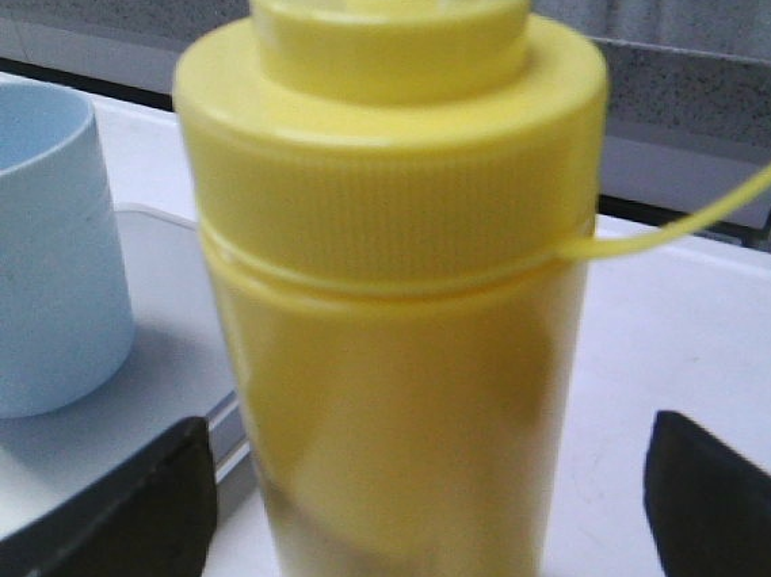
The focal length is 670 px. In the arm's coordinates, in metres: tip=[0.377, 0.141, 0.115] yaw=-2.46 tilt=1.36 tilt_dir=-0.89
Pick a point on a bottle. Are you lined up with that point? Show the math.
Bottle: pixel (393, 129)
Where the gripper would land if lowered straight down: (446, 465)
Offset right in the picture ≈ -0.005 m
Offset up in the picture ≈ -0.005 m, after correcting for the viewing angle (in raw pixels, the point is above the landing spot)
Picture right, in the arm's axes = (cos(yaw), sin(yaw)) = (cos(-2.46), sin(-2.46)) = (-0.777, -0.630)
Picture up, in the arm's axes = (-sin(yaw), cos(yaw)) = (0.630, -0.777)
Move = offset right * picture right + offset up * picture up = -0.005 * (-0.777, -0.630) + (-0.005) * (0.630, -0.777) = (0.001, 0.007) m
Goal = tip + move = (0.377, 0.141) + (0.001, 0.007) = (0.378, 0.148) m
Distance to move = sqrt(0.001^2 + 0.007^2) = 0.007 m
Lined up (within 0.02 m)? 0.007 < 0.02, so yes
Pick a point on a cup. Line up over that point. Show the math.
Cup: pixel (68, 328)
Where the gripper would land if lowered straight down: (446, 465)
Offset right in the picture ≈ -0.109 m
Offset up in the picture ≈ 0.077 m
Picture right, in the arm's axes = (cos(yaw), sin(yaw)) = (cos(-2.46), sin(-2.46)) = (-0.777, -0.630)
Picture up, in the arm's axes = (-sin(yaw), cos(yaw)) = (0.630, -0.777)
Move = offset right * picture right + offset up * picture up = -0.109 * (-0.777, -0.630) + 0.077 * (0.630, -0.777) = (0.133, 0.009) m
Goal = tip + move = (0.377, 0.141) + (0.133, 0.009) = (0.510, 0.150) m
Distance to move = sqrt(0.133^2 + 0.009^2) = 0.133 m
Lined up before moving (within 0.02 m)? 0.133 >= 0.02, so no
